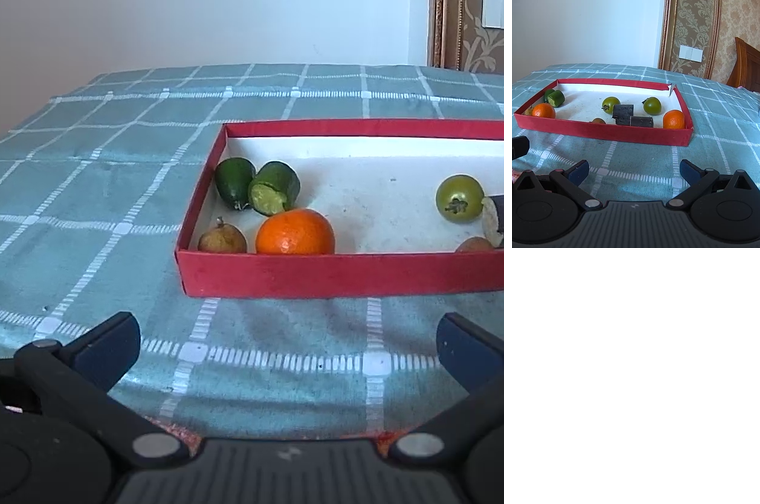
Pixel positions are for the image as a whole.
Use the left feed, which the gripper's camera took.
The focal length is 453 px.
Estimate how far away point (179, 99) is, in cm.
57.6
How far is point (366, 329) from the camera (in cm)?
22.6
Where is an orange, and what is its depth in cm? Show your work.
Location: (295, 232)
Endpoints: (257, 231), (334, 231)
Size in the image = 334 - 257 = 77 px
Real size ≈ 4.1 cm
Depth = focal length × real size / size in the image = 453 × 4.1 / 77 = 24.1 cm
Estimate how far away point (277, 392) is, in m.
0.19
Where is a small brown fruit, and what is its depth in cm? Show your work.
Location: (221, 240)
Endpoints: (201, 236), (243, 236)
Size in the image = 243 - 201 = 42 px
Real size ≈ 2.5 cm
Depth = focal length × real size / size in the image = 453 × 2.5 / 42 = 27.0 cm
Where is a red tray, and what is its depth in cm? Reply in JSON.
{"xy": [415, 275], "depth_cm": 23.5}
